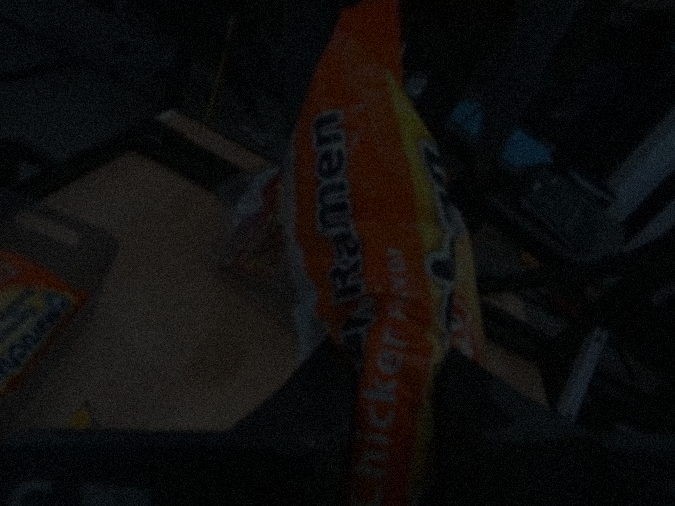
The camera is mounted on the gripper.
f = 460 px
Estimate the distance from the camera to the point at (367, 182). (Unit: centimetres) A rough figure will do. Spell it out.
nine centimetres
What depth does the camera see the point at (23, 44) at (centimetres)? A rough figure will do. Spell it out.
two hundred forty centimetres
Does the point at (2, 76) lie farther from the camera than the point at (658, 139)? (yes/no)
no
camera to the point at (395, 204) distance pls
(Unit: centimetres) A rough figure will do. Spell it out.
nine centimetres
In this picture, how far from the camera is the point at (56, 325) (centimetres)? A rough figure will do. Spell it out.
thirty-two centimetres
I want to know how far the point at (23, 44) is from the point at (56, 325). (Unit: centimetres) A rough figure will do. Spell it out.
two hundred eighty-one centimetres
